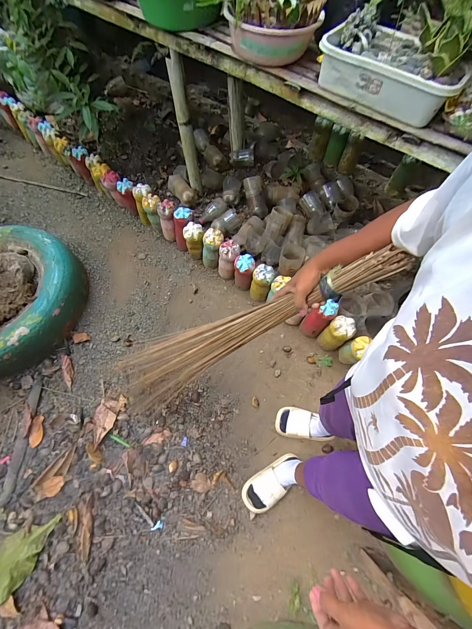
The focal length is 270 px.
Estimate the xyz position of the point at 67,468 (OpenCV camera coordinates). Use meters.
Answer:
(-0.586, 0.531, 0.968)

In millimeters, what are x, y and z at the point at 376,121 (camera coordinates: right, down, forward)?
(345, -480, 661)

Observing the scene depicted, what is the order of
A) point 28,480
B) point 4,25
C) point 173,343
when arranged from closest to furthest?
point 173,343 → point 28,480 → point 4,25

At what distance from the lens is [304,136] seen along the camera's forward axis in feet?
5.842

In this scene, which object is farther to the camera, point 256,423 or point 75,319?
point 75,319

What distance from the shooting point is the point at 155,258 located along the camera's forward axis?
1373 mm

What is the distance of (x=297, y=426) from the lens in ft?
3.459

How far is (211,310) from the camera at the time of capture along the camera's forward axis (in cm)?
127.5

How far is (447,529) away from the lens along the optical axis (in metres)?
0.211

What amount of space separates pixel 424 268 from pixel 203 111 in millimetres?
1845

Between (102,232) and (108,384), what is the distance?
2.620ft

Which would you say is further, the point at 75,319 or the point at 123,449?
the point at 75,319

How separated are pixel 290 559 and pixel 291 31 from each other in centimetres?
150.3

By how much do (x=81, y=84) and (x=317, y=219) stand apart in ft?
4.011

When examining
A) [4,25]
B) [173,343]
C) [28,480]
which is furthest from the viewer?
[4,25]

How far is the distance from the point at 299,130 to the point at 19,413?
213.5 centimetres

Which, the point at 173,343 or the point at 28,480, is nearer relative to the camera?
the point at 173,343

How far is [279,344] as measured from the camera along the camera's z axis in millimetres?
1201

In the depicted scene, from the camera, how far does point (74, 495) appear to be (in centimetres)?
94.6

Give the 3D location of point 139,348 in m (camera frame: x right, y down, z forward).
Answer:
(-0.409, 0.139, 1.159)

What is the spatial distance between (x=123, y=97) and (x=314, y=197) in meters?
1.493

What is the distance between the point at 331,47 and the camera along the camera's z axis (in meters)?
0.588

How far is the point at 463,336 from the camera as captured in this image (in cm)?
20.0
